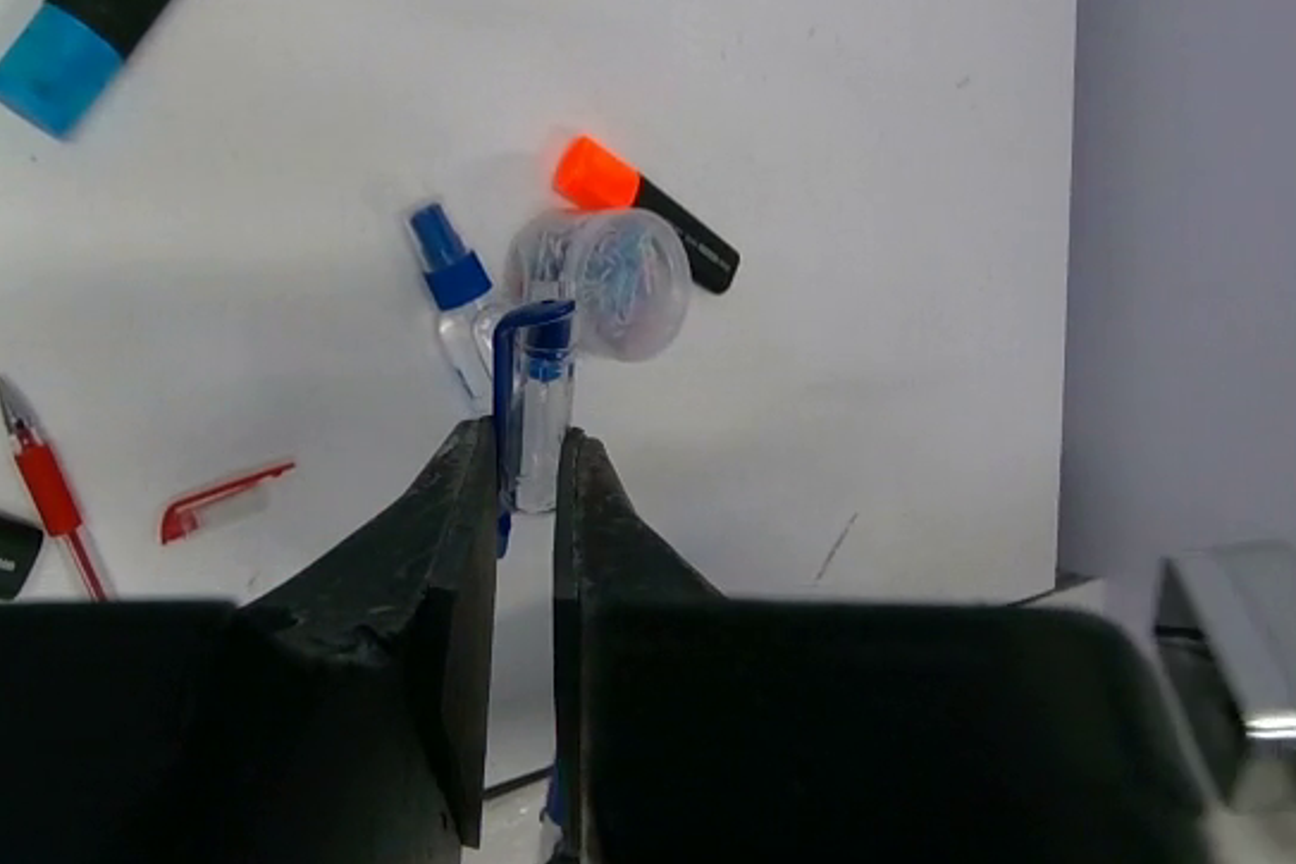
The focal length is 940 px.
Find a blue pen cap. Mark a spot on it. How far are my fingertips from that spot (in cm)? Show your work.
Where the fingertips would meet: pixel (529, 452), depth ≈ 14.9 cm
Blue pen cap: pixel (60, 65), depth ≈ 28.3 cm
Ahead = object depth − fingertip depth = 28.3 − 14.9 = 13.4 cm
Right of the fingertips ≈ -14.9 cm
Down from the fingertips ≈ -10.2 cm
Straight-line distance = √(ahead² + right² + down²) = √(13.4² + (-14.9)² + (-10.2)²) = 22.5 cm
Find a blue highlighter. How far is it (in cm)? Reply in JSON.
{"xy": [87, 27], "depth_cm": 28.5}
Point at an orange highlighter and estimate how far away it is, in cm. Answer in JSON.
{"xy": [597, 182], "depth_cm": 39.7}
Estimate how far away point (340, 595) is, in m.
0.081
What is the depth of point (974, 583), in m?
0.596
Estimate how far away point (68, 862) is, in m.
0.031
